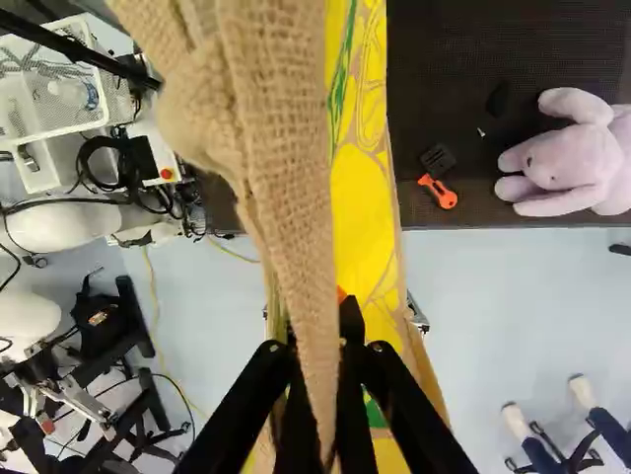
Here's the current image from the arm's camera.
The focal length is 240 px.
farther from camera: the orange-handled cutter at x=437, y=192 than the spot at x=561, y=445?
No.

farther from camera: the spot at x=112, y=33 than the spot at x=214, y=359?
No.

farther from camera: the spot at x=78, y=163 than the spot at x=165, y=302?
No.

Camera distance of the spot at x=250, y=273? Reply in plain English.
The range from the camera to the spot at x=250, y=273 is 1.32m.

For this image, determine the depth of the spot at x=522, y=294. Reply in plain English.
The camera is separated from the spot at x=522, y=294 by 1.23m.

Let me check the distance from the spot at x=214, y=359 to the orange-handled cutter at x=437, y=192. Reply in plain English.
The distance from the spot at x=214, y=359 to the orange-handled cutter at x=437, y=192 is 1.60m.

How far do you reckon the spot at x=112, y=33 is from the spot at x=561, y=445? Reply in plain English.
A straight line from the spot at x=112, y=33 to the spot at x=561, y=445 would be 3.13m long.

